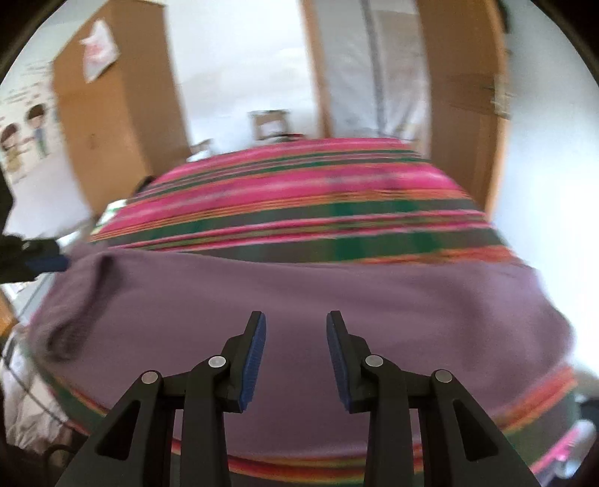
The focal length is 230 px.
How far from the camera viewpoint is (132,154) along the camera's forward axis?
3.141 ft

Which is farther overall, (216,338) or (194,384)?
(216,338)

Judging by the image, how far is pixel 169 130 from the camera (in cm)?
117.2

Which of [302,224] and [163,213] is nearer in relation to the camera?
[302,224]

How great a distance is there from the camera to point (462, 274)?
15.8cm

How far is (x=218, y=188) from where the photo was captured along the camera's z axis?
0.41m

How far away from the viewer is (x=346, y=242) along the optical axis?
8.82 inches

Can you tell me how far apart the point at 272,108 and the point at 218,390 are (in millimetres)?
1580

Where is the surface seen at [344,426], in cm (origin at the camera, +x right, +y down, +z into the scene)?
(2.5, 9.3, 10.1)

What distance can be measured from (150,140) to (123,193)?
37.8 centimetres

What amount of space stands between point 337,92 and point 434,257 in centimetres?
168.4

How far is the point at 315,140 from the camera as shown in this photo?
1.950 ft

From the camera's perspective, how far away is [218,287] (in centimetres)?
18.5

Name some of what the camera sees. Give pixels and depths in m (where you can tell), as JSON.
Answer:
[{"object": "wooden wardrobe", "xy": [112, 105]}, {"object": "curtained doorway", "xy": [371, 75], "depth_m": 1.230}]

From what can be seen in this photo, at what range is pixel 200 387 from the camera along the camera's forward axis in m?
0.06

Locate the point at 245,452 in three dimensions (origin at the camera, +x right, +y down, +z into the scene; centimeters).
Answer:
(-3.0, 11.1, 9.5)

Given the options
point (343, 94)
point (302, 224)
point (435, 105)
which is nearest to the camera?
point (302, 224)

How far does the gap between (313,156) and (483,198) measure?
34.43 inches
